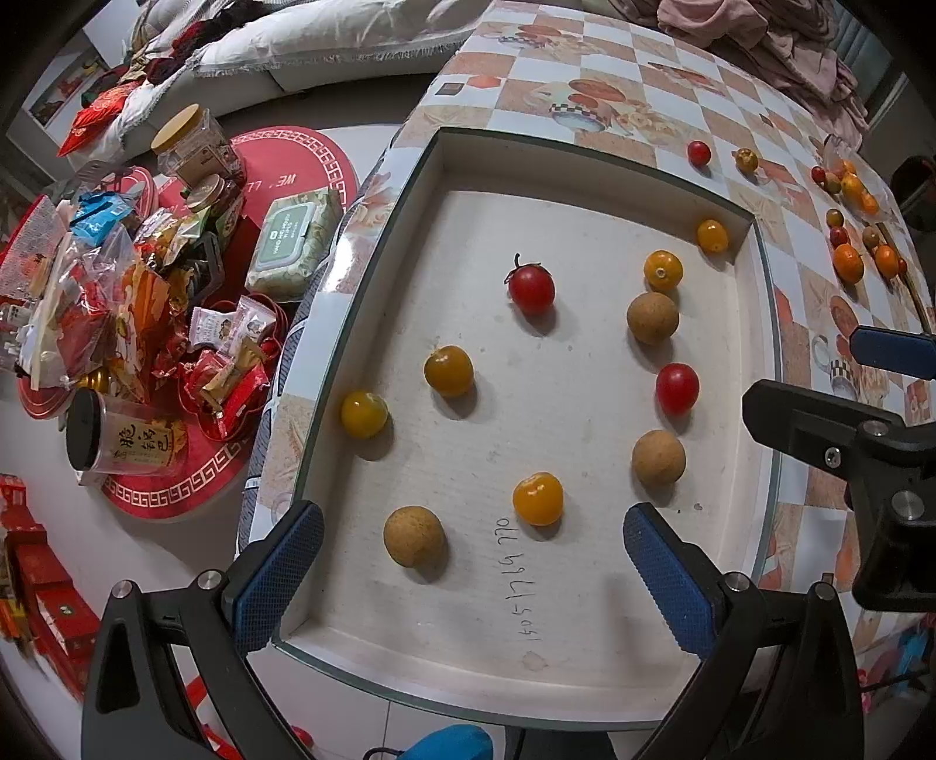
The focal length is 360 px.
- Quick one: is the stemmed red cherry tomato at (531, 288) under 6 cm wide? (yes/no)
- yes
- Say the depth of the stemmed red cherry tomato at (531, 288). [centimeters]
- About 15.9 cm from the camera.
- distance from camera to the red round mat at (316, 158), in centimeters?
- About 46.5 cm.
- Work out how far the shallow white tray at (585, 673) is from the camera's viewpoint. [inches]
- 5.3 in or so.
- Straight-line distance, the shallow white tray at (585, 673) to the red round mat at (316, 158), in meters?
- My estimate is 0.706 m.
